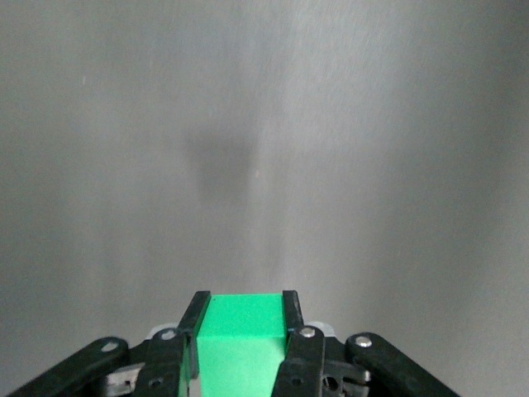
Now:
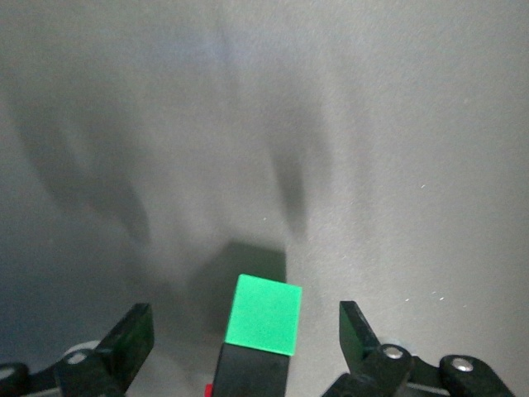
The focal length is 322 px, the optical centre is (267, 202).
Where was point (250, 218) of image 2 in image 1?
out of view
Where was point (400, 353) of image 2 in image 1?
on the gripper
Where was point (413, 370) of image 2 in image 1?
on the gripper
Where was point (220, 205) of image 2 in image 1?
out of view
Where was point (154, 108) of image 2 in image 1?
out of view
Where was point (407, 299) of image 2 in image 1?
out of view
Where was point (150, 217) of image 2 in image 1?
out of view
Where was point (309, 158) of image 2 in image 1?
out of view
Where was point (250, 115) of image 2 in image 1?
out of view
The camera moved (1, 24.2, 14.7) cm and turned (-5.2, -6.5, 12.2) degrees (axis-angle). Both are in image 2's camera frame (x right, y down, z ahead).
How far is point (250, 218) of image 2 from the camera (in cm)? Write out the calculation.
Same point in image 1: out of view, so can't triangulate
Depth by eye ≈ 18.9 cm
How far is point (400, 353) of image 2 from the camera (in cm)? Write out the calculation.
Same point in image 1: it moves with the camera, so can't triangulate
Depth by eye ≈ 10.3 cm
